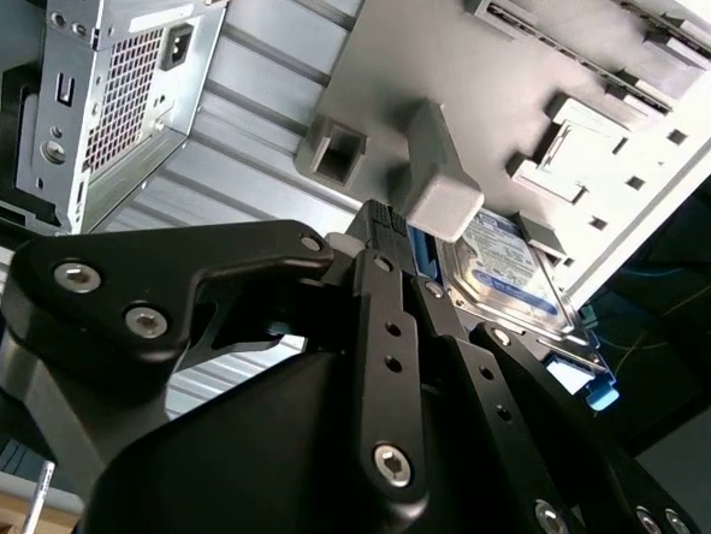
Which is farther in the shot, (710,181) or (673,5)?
(710,181)

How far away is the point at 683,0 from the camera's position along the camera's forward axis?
0.964ft

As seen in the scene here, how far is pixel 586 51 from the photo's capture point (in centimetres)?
30.6

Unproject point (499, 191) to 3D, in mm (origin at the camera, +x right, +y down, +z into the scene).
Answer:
(110, -57, 362)

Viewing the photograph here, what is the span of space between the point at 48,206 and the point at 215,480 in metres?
0.186

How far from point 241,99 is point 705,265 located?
1137mm

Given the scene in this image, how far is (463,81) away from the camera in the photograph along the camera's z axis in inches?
12.58

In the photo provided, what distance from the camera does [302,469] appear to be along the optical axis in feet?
0.219

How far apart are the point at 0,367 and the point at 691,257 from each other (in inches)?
62.56

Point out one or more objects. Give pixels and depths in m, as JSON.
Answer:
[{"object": "disk", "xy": [509, 267], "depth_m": 0.295}]

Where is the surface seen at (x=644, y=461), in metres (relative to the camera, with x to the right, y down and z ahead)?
(1.076, 0.725, 1.766)

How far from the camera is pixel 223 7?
29.2 centimetres

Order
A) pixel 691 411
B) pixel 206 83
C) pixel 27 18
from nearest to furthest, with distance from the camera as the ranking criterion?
pixel 27 18 → pixel 206 83 → pixel 691 411

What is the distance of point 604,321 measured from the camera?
144.1 cm

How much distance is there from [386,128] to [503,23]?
99mm

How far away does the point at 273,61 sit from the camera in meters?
0.322

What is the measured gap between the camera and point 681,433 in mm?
1630

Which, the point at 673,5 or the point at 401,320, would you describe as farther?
the point at 673,5
